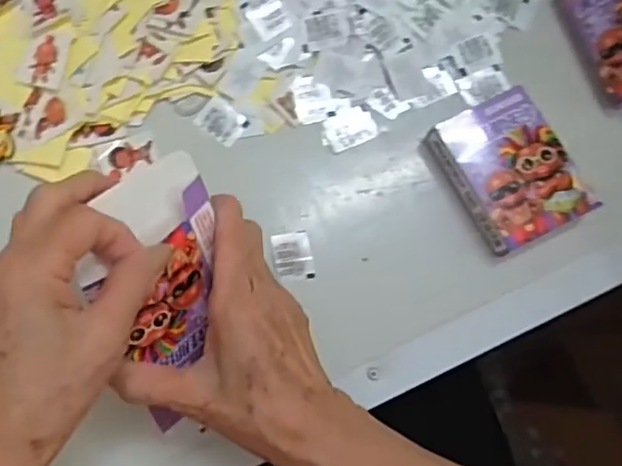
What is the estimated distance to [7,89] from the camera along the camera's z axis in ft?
1.270

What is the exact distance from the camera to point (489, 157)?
0.406 metres

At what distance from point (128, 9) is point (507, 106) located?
0.255 m

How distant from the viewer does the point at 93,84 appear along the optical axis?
0.396 meters

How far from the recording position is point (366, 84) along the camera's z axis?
1.406ft

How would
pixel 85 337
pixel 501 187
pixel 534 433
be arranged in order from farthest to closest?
pixel 534 433 > pixel 501 187 > pixel 85 337

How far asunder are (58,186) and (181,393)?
119 millimetres

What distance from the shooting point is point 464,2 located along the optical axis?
0.441 m

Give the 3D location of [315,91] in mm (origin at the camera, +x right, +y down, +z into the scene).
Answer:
(2, -96, 426)

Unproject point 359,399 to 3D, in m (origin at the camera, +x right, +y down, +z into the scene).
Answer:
(0.028, 0.100, 0.384)

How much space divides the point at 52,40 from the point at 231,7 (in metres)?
0.123

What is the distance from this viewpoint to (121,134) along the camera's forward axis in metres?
0.407

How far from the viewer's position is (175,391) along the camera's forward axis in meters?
0.308

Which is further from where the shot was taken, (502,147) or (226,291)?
(502,147)

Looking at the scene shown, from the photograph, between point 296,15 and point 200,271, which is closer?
point 200,271

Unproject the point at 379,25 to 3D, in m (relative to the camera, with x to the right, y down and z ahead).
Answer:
(0.045, -0.140, 0.425)

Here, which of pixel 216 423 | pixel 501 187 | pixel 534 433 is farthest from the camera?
pixel 534 433

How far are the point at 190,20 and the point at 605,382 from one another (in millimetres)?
583

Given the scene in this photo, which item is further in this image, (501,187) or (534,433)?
(534,433)

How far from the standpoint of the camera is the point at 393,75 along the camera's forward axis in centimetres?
43.1

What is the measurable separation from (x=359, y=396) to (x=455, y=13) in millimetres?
264

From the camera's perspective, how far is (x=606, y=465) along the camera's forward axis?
3.355 ft

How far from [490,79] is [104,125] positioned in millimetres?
265
